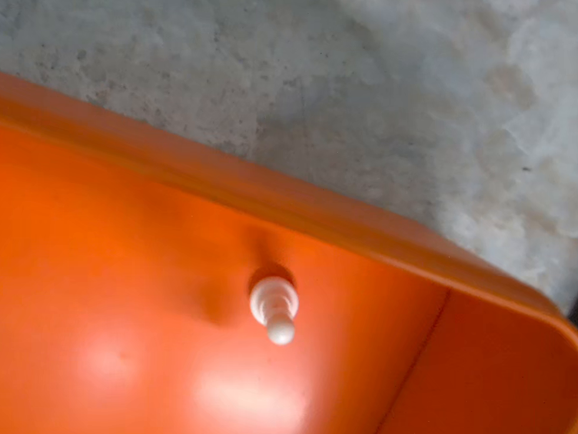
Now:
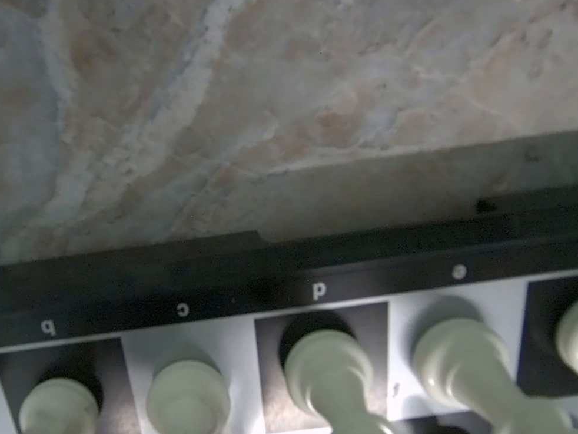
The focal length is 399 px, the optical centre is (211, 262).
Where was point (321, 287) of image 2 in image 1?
out of view
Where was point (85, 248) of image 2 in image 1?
out of view
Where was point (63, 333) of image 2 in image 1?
out of view
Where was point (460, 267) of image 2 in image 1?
out of view
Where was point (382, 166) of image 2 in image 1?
out of view
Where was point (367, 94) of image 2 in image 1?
out of view
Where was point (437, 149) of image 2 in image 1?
out of view
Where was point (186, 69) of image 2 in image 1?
out of view
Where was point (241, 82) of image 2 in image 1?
out of view
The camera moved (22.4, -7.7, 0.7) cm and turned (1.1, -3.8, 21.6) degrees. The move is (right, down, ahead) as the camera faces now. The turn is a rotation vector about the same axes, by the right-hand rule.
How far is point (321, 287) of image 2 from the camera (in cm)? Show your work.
Same point in image 1: out of view, so can't triangulate
Depth ≈ 9.1 cm
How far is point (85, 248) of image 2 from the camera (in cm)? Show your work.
Same point in image 1: out of view, so can't triangulate
Depth ≈ 10.5 cm
